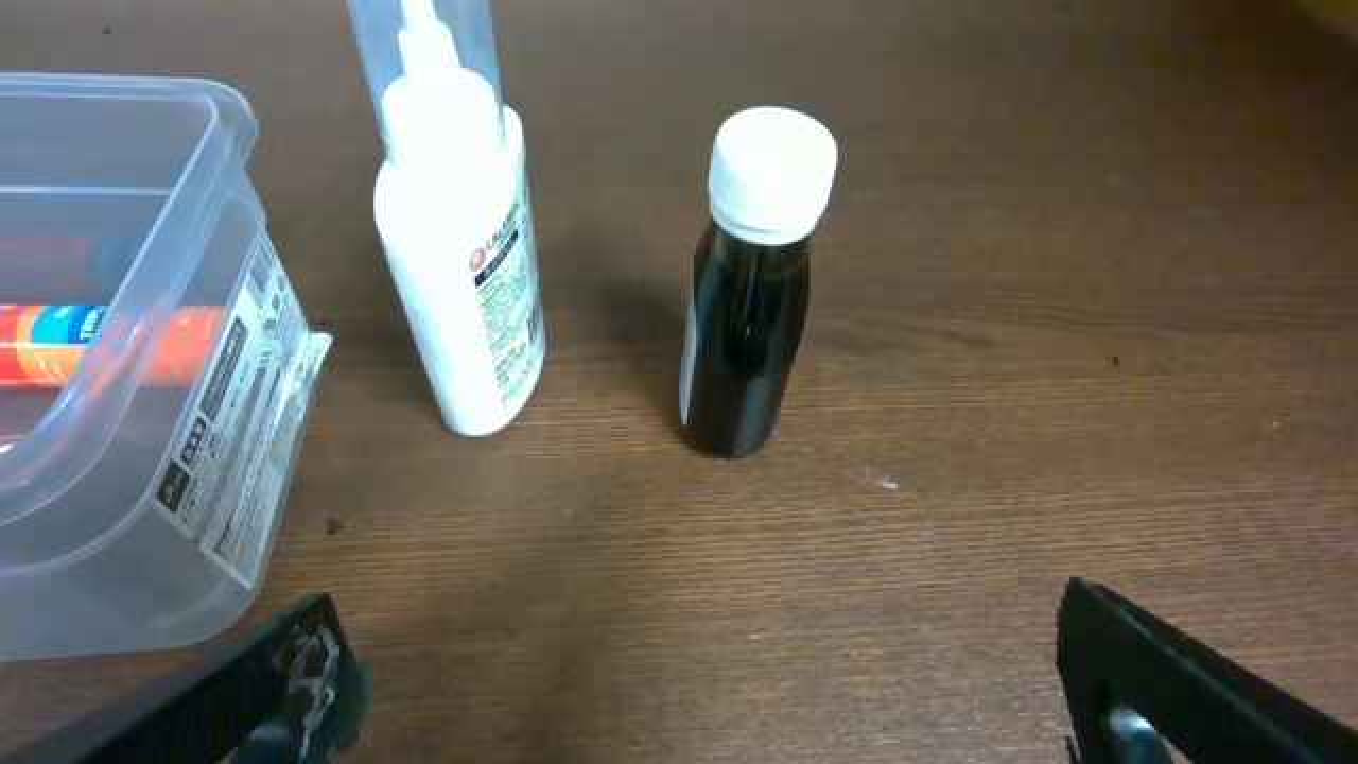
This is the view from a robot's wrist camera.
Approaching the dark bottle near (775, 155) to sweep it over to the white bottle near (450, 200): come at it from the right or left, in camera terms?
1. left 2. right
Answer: 2
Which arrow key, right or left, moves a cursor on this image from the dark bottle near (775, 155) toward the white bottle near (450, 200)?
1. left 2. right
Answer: 1
